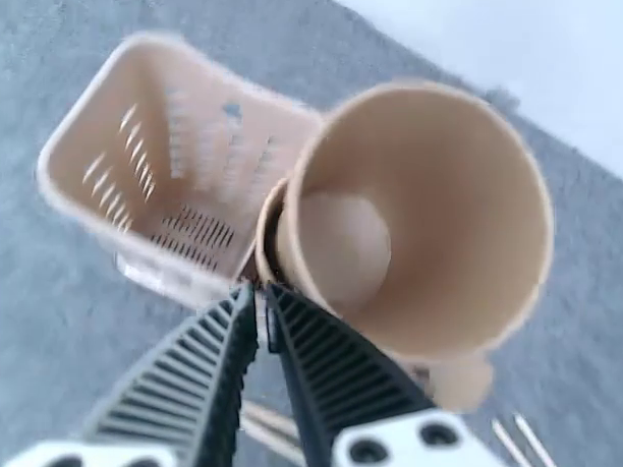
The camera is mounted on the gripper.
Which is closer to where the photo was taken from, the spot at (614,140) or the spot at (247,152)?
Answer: the spot at (247,152)
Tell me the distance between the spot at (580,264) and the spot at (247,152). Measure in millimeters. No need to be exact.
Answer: around 285 millimetres
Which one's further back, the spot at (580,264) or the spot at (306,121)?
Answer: the spot at (580,264)
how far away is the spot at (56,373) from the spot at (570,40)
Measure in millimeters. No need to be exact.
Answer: around 406 millimetres
